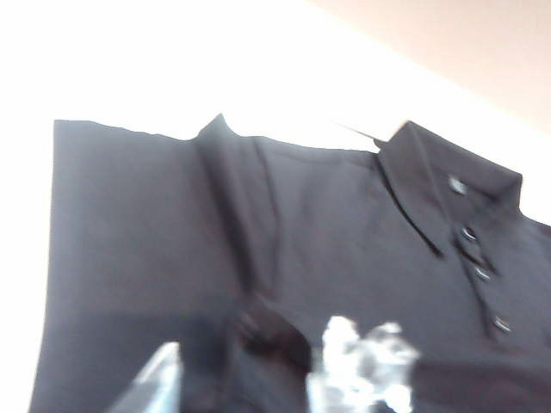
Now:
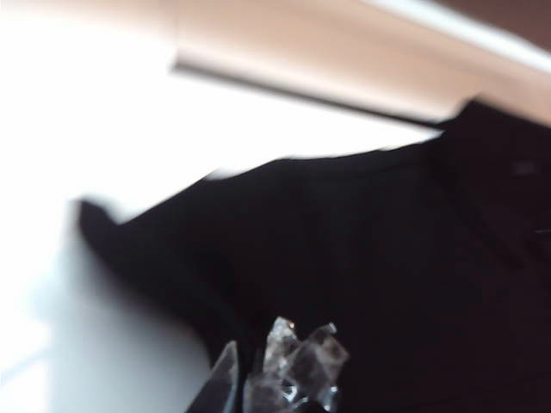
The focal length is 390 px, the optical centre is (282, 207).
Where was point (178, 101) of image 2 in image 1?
[202, 85]
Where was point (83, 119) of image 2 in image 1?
[136, 81]
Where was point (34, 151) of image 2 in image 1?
[101, 92]
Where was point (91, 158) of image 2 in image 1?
[137, 105]
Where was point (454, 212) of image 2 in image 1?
[402, 208]
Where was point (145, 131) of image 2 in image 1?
[176, 98]
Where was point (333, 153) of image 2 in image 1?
[312, 146]
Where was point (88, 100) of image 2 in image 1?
[141, 71]
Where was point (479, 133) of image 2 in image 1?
[439, 161]
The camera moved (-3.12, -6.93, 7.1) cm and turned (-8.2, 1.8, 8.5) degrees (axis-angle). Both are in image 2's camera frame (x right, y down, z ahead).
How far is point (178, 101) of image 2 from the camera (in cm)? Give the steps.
Match in image 1: (202, 85)
Lens distortion: small
With the camera's turn undone = (202, 85) rotated by (8.2, -1.8, -8.5) degrees = (162, 35)
Shift in y = 35 - 101 = -66 px
Pixels from centre = 35 - 207 = -172 px
Depth = (focal length * move down - pixels from centre * move ahead) / shift = (390 * (-6.93) - (-172) * 7.1) / (-66) = (-2702.7 - (-1221.2)) / (-66) = -1481.5 / (-66) = 22.4 cm
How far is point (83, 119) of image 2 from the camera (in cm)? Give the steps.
Match in image 1: (136, 81)
Lens distortion: small
With the camera's turn undone = (136, 81) rotated by (8.2, -1.8, -8.5) degrees = (91, 40)
Shift in y = 40 - 119 = -79 px
Pixels from centre = 40 - 207 = -167 px
Depth = (focal length * move down - pixels from centre * move ahead) / shift = (390 * (-6.93) - (-167) * 7.1) / (-79) = (-2702.7 - (-1185.7)) / (-79) = -1517 / (-79) = 19.2 cm
